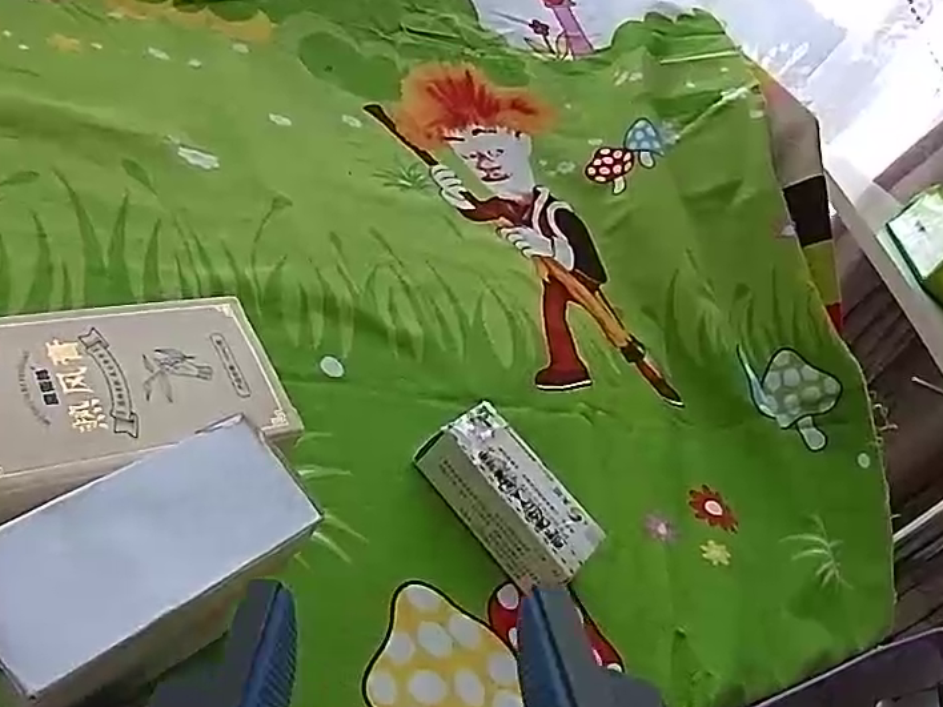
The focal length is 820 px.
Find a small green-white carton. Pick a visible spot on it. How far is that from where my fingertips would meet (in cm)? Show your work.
Where the fingertips would meet: pixel (398, 603), depth ≈ 13.1 cm
Small green-white carton: pixel (512, 494), depth ≈ 30.0 cm
Forward = object depth - fingertip depth = 30.0 - 13.1 = 16.9 cm
Right of the fingertips ≈ 4.2 cm
Down from the fingertips ≈ 0.4 cm
Total distance = √(forward² + right² + down²) = √(16.9² + 4.2² + 0.4²) = 17.4 cm
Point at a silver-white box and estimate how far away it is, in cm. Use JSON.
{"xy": [123, 581], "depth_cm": 16.0}
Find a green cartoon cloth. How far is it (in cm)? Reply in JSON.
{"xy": [16, 161], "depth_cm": 30.8}
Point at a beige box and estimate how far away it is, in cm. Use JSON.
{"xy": [103, 394], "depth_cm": 20.3}
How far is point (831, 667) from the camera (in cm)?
37.6
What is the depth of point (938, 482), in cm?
120.3
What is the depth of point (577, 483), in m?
0.361
